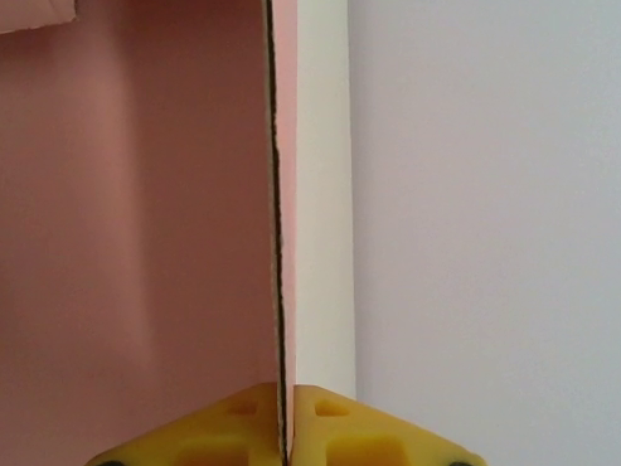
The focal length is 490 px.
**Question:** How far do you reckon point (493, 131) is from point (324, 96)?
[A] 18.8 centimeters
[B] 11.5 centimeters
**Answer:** A

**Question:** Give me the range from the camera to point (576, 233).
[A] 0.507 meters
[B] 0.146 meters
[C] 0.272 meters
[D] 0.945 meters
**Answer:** A

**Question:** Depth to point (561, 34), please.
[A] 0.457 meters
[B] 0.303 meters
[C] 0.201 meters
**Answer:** A

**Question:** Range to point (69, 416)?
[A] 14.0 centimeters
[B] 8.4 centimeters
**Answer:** A

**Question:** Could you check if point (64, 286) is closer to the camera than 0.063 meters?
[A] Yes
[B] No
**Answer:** B

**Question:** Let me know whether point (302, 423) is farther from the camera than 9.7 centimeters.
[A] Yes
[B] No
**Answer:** B

